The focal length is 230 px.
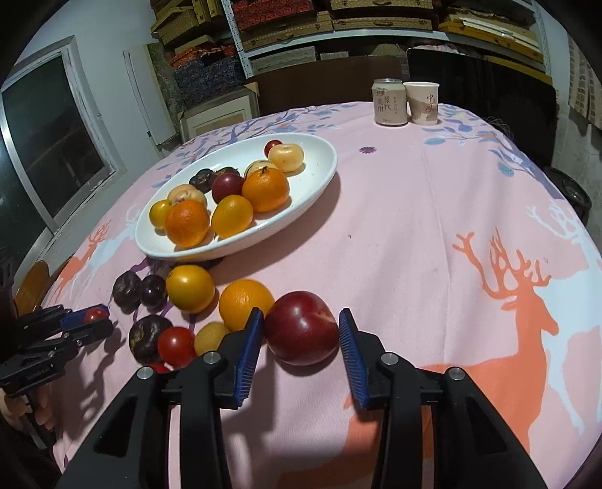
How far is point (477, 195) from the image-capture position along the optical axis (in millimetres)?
181

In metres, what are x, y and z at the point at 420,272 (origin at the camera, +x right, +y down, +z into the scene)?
(0.081, 0.011, 0.145)

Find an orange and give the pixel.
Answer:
[245, 304]

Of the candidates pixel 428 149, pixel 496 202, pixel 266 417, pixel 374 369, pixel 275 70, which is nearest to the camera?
pixel 374 369

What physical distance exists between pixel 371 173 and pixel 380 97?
0.21 meters

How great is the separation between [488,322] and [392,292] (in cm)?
7.3

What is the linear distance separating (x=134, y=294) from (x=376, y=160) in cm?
32.5

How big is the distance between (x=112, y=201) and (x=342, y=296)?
4.957 ft

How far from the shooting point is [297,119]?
47.5 centimetres

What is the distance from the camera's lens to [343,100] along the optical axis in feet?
3.47

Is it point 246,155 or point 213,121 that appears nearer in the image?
point 246,155

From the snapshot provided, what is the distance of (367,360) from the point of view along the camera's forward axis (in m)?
0.08

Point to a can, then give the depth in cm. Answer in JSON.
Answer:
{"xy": [390, 101], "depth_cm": 32.4}

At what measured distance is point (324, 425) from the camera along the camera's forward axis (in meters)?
0.10

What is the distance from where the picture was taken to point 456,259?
5.50 inches

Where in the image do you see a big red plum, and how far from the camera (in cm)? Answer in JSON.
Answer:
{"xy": [301, 327], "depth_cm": 10.7}

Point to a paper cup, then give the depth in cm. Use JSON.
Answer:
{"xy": [423, 103], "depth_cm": 31.3}

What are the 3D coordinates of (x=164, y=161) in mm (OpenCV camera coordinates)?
(-404, -278, 546)

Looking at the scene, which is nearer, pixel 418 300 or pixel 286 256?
pixel 418 300

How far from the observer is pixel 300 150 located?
257mm

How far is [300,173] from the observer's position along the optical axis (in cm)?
26.9
